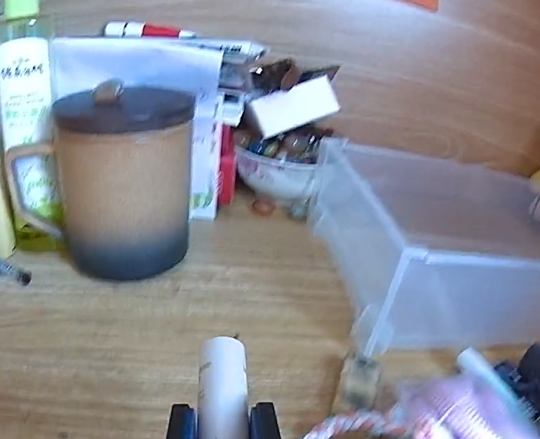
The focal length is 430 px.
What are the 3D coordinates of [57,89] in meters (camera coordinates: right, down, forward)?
(-0.141, -0.096, 0.263)

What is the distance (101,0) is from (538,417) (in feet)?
1.586

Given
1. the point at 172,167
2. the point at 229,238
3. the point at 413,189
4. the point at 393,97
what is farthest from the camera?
the point at 393,97

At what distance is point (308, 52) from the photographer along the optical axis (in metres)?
0.412

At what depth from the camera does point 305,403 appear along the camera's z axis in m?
0.207

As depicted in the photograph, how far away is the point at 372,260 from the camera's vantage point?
0.805 feet

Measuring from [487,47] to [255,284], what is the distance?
37.9 centimetres

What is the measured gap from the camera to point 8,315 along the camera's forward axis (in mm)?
228

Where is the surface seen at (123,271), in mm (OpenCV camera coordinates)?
(-94, 32, 263)

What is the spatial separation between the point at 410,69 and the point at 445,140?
0.095 metres

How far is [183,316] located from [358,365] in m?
0.108

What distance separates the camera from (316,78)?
0.359 meters

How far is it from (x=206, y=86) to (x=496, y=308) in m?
0.241

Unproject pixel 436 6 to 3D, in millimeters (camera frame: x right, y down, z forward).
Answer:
(177, -233, 395)

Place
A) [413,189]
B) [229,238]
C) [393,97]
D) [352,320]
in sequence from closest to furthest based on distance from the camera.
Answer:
1. [352,320]
2. [229,238]
3. [413,189]
4. [393,97]

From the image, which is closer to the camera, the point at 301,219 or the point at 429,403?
the point at 429,403

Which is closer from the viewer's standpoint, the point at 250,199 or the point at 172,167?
the point at 172,167

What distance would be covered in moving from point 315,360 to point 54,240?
0.203 m

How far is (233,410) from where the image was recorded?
0.352 feet

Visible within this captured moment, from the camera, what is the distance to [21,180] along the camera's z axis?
0.256 m

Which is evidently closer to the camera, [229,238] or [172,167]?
[172,167]

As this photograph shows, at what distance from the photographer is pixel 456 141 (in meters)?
0.471

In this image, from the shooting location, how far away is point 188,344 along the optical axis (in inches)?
9.14
